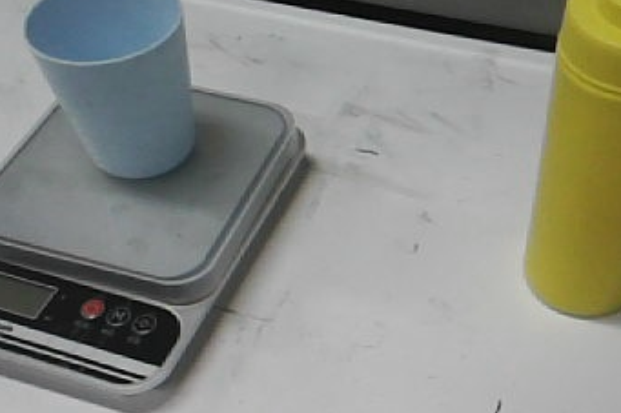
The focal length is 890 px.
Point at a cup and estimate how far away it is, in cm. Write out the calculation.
Location: (104, 33)
Edges: (60, 106), (185, 43)
Size in pixels = √((185 - 60)² + (106 - 43)²) = 140 px
Real size ≈ 6.9 cm
Distance = focal length · real size / size in pixels = 890 · 6.9 / 140 = 43.9 cm
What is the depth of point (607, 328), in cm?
46.6
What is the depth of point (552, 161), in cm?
40.8
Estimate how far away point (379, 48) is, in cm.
61.9
